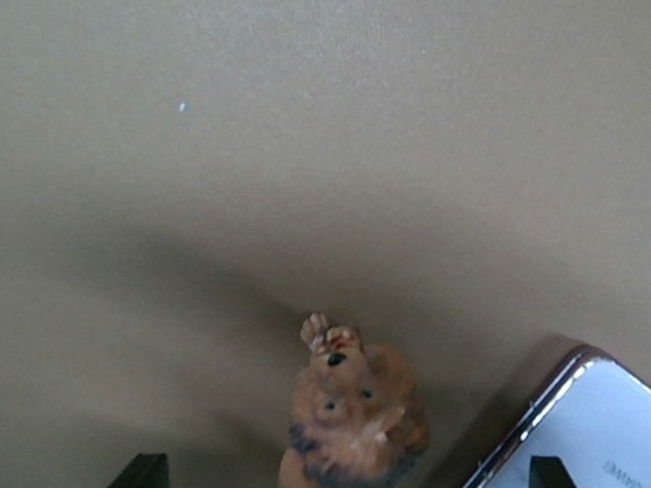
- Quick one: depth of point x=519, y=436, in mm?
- 196 millimetres
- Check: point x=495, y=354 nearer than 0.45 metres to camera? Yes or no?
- yes
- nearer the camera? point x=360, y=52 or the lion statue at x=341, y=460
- the lion statue at x=341, y=460
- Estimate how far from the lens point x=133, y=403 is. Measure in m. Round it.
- 0.20 metres
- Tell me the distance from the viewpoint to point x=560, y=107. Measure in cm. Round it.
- 18 centimetres
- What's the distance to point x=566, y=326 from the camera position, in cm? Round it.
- 20 centimetres
